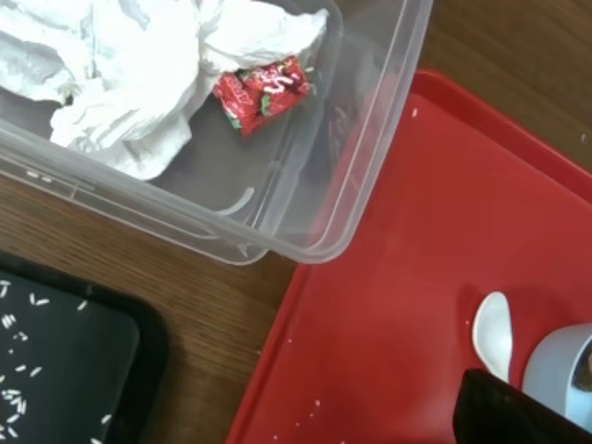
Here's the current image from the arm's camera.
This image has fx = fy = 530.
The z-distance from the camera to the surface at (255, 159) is 0.33 m.
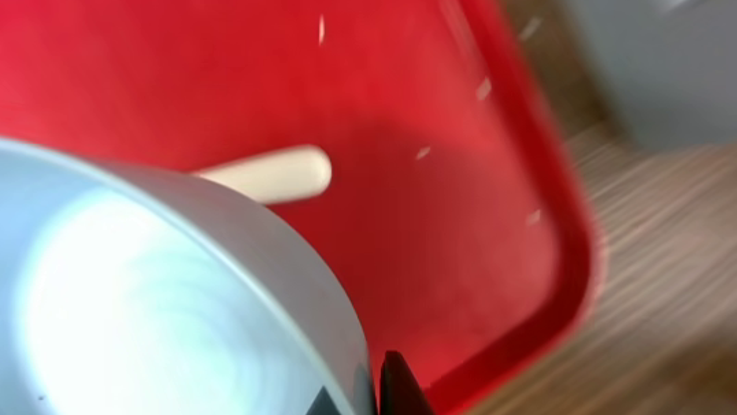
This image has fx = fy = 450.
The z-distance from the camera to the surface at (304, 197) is 0.21 m.
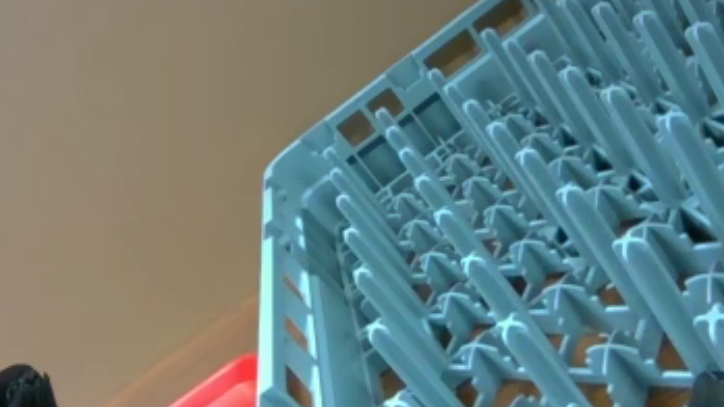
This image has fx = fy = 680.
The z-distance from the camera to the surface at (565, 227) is 0.38 m.
